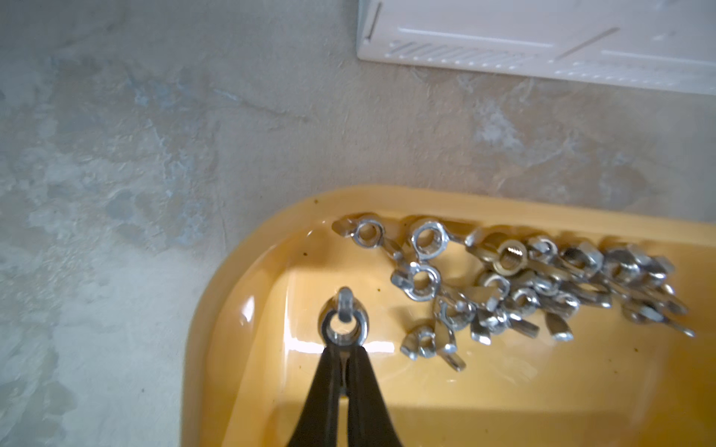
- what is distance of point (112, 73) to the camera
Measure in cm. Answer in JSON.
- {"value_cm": 11.1}
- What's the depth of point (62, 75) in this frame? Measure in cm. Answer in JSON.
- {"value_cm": 11.0}
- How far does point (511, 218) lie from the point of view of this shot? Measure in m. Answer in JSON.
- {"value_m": 0.125}
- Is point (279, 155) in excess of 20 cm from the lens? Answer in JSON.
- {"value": false}
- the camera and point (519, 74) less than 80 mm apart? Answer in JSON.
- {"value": false}
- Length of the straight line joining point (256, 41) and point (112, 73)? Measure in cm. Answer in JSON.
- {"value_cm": 6.5}
